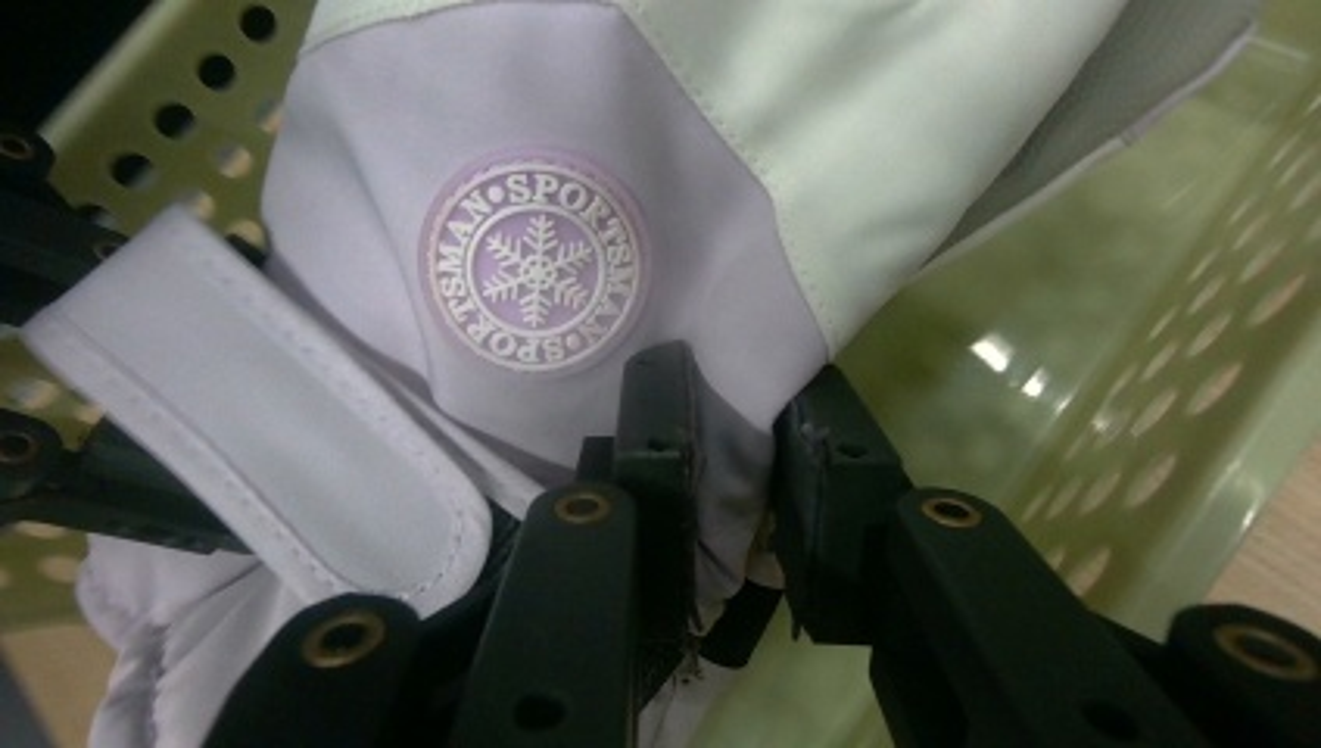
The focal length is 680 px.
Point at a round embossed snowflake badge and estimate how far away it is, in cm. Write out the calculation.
Location: (534, 269)
Edge pixels: (425, 261), (643, 261)
Span in pixels = 643 - 425 = 218 px
Real span ~ 2.9 cm
Distance from the camera = focal length * real span / span in pixels = 680 * 2.9 / 218 = 9.0 cm
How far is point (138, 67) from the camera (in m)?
0.147
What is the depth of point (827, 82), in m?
0.083
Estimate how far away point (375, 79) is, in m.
0.086
